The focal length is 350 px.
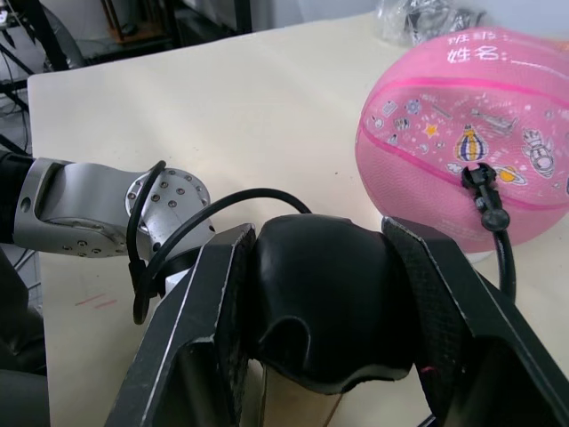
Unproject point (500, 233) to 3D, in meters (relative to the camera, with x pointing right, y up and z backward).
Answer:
(0.128, -0.014, -0.208)

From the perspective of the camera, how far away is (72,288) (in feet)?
0.966

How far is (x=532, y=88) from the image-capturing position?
207 millimetres

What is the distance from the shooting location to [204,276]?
2.70 inches

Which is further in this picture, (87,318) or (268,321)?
(87,318)

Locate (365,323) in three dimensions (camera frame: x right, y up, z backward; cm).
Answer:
(1.6, -2.3, -7.1)

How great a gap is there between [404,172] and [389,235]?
16.5 cm

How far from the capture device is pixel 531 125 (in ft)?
0.678

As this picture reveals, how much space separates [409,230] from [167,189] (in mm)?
195

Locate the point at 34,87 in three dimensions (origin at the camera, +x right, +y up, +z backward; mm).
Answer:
(-428, 210, -591)

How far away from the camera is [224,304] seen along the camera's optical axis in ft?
0.210

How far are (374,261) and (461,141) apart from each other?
0.173m

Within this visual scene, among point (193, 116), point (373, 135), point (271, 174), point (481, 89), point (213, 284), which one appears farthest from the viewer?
point (193, 116)

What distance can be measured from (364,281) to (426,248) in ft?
0.048

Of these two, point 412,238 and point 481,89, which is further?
point 481,89

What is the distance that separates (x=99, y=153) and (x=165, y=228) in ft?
0.940

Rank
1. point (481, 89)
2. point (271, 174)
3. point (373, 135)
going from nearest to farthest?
point (481, 89) → point (373, 135) → point (271, 174)

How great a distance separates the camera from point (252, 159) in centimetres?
42.3

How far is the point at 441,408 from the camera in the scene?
64 millimetres

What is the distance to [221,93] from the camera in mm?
549

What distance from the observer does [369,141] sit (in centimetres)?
26.5

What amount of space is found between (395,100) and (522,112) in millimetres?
77
